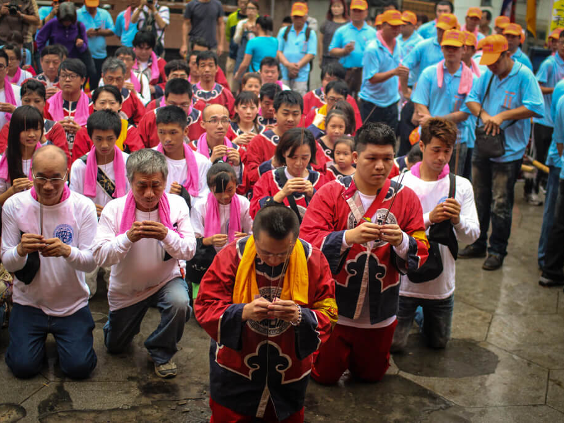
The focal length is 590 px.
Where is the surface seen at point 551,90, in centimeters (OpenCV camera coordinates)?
(369, -166, 808)

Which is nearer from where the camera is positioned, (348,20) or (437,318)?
(437,318)

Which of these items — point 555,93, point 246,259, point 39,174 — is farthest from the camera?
point 555,93

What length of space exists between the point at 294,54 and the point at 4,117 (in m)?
4.77

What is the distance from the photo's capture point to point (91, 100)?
22.1 feet

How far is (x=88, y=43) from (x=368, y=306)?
7.31 metres

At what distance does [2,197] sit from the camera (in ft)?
15.5

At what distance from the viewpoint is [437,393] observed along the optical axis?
4029 millimetres

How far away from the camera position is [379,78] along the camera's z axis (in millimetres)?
7911

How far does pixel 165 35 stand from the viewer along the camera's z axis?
12.2 meters

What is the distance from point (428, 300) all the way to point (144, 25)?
720 centimetres

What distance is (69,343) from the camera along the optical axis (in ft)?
13.1

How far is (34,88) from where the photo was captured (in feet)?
20.0

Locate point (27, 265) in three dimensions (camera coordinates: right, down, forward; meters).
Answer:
(-1.67, 0.35, 3.88)

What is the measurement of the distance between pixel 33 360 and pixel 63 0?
22.2ft

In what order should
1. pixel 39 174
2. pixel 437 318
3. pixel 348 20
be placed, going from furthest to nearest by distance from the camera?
pixel 348 20, pixel 437 318, pixel 39 174

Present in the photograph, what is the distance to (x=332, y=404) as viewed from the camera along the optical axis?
3.86m

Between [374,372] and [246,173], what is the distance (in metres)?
2.22

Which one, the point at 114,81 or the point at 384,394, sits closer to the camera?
the point at 384,394

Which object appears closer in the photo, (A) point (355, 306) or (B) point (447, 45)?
(A) point (355, 306)

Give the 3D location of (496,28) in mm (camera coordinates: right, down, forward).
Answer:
(3311, -2832, 9129)

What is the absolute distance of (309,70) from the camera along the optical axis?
32.2 feet

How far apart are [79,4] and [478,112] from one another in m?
7.07
